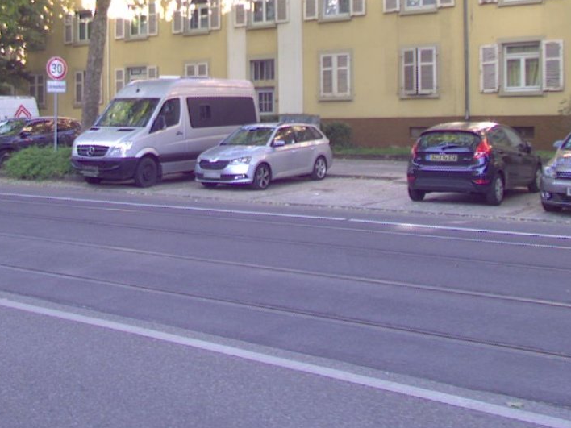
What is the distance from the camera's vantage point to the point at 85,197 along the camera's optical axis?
53.0ft

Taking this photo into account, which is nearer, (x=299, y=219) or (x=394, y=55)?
(x=299, y=219)

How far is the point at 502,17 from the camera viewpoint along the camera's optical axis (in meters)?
27.3

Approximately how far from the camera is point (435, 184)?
598 inches

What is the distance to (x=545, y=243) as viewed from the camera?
385 inches

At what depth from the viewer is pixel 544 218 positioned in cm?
1363

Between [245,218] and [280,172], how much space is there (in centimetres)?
667

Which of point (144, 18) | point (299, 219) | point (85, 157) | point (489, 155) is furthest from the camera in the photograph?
point (144, 18)

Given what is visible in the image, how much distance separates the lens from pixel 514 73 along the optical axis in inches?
1094

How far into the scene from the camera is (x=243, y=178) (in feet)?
58.6

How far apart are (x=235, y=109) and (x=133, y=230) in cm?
1145

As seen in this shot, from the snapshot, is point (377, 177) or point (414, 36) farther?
point (414, 36)

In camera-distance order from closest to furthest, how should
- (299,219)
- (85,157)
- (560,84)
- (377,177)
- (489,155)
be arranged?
(299,219)
(489,155)
(85,157)
(377,177)
(560,84)

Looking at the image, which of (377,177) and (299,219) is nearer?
(299,219)

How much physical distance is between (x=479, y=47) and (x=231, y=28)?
10.3m

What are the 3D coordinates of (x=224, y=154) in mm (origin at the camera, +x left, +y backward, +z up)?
(1385, -18092, 1302)

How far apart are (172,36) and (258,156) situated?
60.1 feet

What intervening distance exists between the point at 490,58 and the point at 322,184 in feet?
35.2

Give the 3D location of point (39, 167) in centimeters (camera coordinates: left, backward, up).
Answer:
(645, -2053, 114)

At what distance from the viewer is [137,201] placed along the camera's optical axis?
1565 centimetres

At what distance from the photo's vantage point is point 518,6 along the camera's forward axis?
26963 mm

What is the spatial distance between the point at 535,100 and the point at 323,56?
312 inches

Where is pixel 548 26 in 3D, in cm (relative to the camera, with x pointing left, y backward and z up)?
(-839, -2657, 592)
